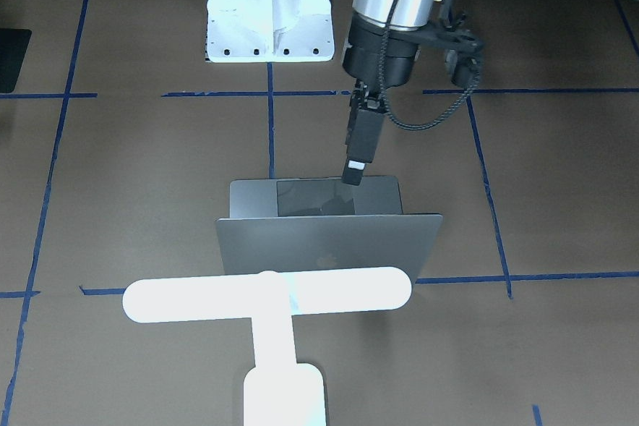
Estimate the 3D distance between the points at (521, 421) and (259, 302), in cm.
52.1
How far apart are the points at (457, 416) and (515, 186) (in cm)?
43.2
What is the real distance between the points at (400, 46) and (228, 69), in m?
0.611
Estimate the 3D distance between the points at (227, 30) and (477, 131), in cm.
55.2
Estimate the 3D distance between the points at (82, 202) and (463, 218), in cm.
68.2
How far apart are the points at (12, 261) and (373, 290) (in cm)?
66.0
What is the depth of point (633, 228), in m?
0.915
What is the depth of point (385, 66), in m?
0.493
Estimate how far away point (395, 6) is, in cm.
44.7
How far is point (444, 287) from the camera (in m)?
0.847
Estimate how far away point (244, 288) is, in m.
0.479
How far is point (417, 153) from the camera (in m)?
0.959
